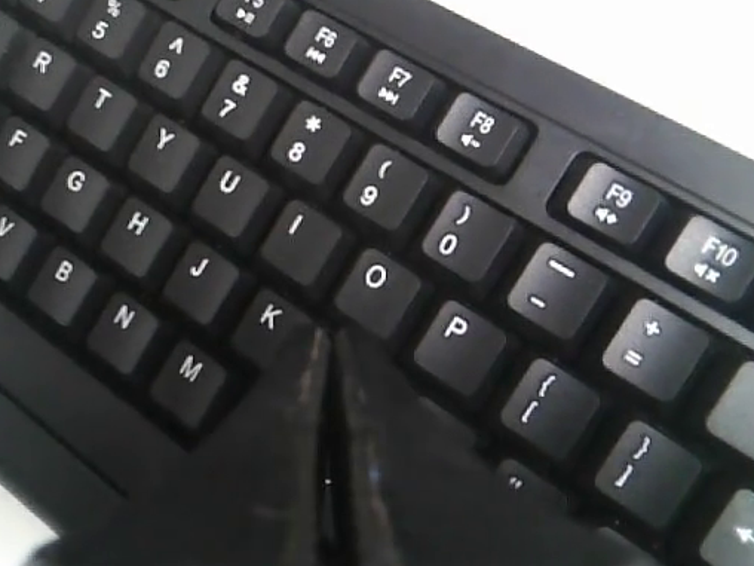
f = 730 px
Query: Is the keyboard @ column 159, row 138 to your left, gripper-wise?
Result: yes
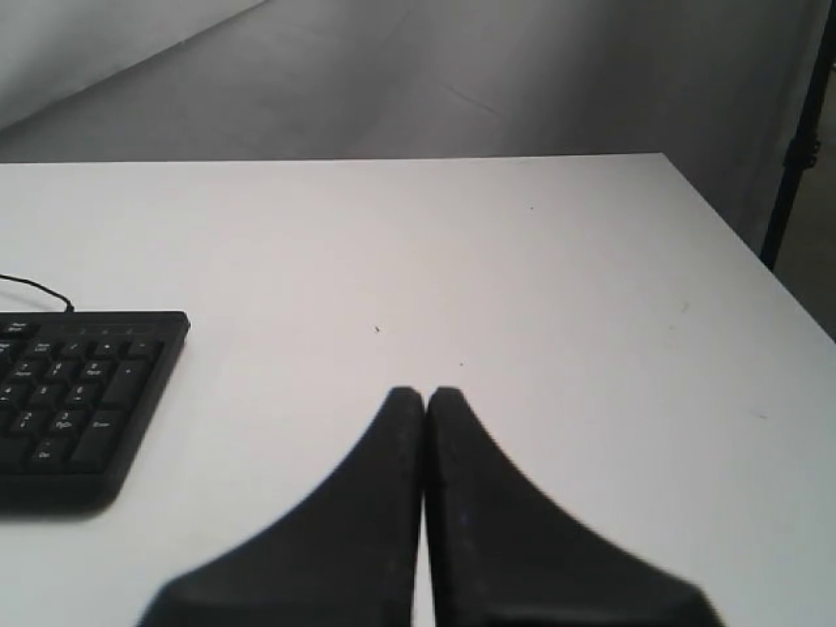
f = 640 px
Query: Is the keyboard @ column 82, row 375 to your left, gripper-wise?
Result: yes
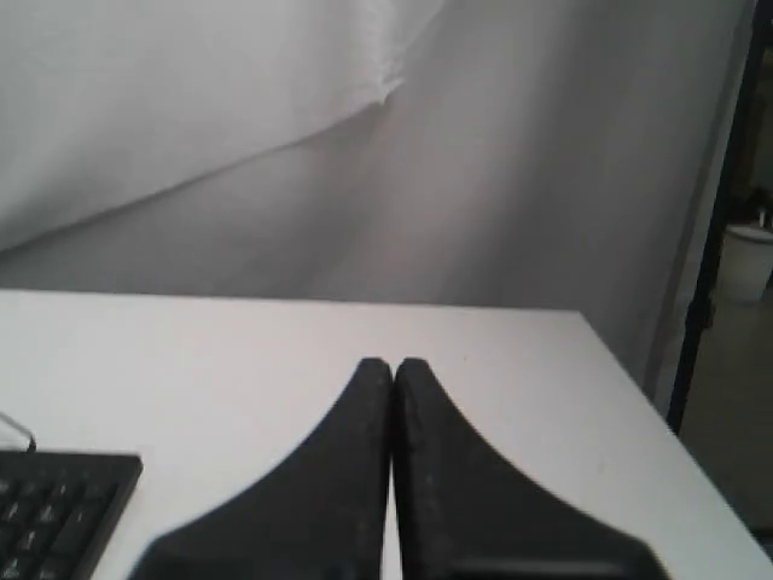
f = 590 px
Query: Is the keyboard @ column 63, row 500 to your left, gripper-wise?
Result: yes
